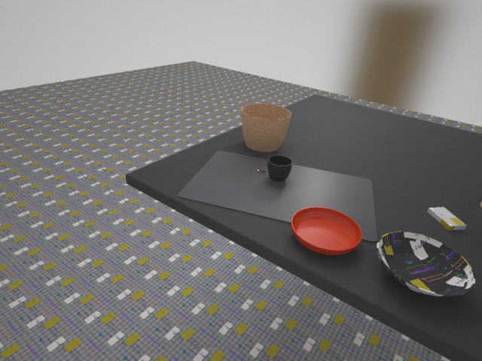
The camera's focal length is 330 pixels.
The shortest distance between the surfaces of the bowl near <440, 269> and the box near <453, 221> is 10.6 cm.
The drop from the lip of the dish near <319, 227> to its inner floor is 2.0 cm.
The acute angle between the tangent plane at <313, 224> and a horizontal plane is 0 degrees.
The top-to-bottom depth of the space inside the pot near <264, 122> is 9.4 cm.
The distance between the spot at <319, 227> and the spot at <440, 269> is 19.8 cm.
